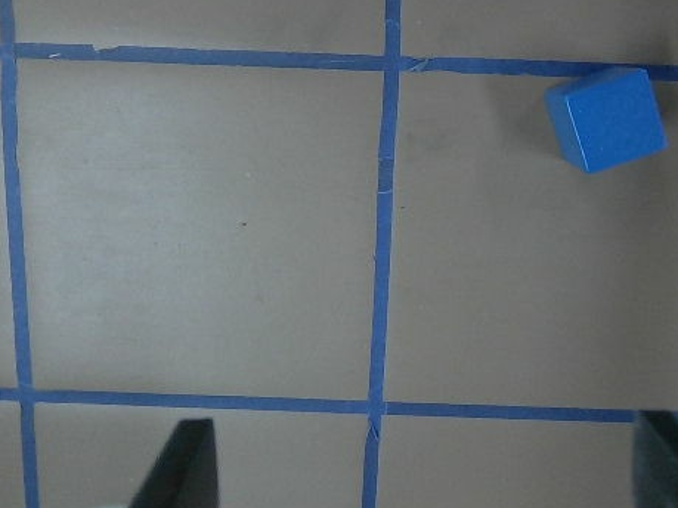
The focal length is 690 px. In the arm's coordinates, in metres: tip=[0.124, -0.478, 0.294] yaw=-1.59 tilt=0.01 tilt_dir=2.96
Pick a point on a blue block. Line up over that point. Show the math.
Blue block: pixel (604, 112)
Spot straight below the gripper: (389, 217)
Gap right in the picture ≈ 0.124 m
Gap up in the picture ≈ 0.067 m
Picture right, in the arm's axes = (cos(yaw), sin(yaw)) = (cos(-1.59), sin(-1.59)) = (-0.019, -1.000)
Picture up, in the arm's axes = (-sin(yaw), cos(yaw)) = (1.000, -0.019)
Move = gap right * picture right + gap up * picture up = 0.124 * (-0.019, -1.000) + 0.067 * (1.000, -0.019) = (0.065, -0.125) m
Target = tip + move = (0.124, -0.478) + (0.065, -0.125) = (0.189, -0.603) m
Distance to move = sqrt(0.065^2 + (-0.125)^2) = 0.141 m
Lined up to begin with (within 0.02 m)? 0.141 >= 0.02, so no
